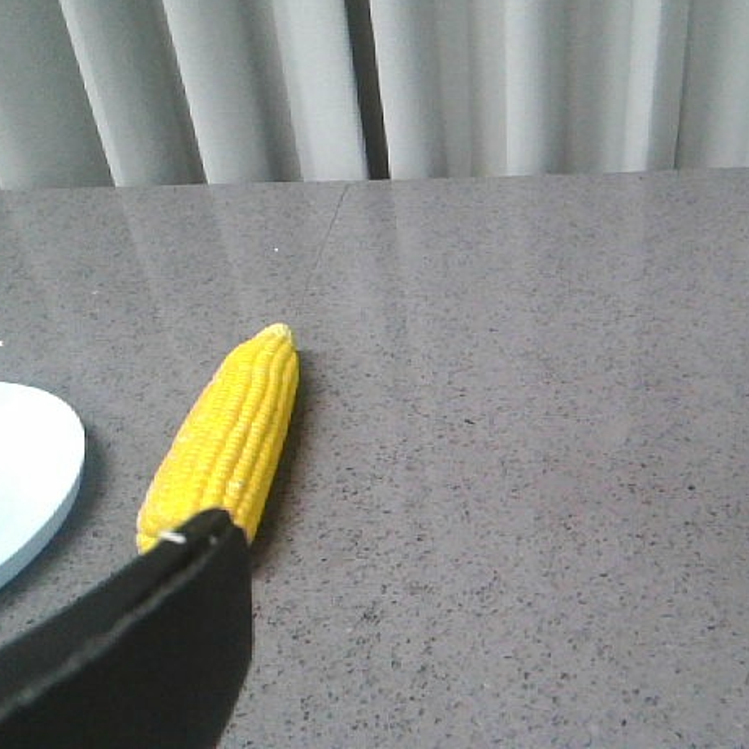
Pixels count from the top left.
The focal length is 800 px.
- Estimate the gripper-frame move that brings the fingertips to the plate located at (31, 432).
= 256 mm to the left / 130 mm down / 293 mm forward.
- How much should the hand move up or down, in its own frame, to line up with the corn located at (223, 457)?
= 108 mm down.
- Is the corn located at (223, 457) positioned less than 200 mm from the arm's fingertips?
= No.
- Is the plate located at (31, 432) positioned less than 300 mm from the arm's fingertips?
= No.
